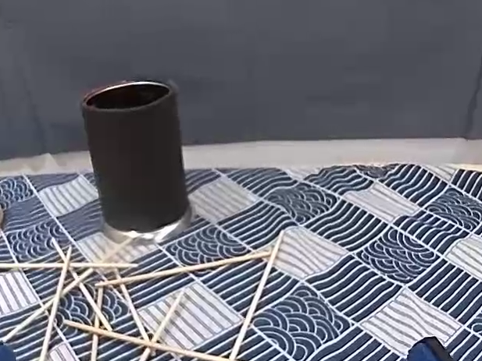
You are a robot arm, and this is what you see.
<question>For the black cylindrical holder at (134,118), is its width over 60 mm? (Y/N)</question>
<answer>Y</answer>
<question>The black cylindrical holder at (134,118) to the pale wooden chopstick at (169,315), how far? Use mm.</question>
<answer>199 mm</answer>
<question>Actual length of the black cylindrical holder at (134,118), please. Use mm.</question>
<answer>182 mm</answer>
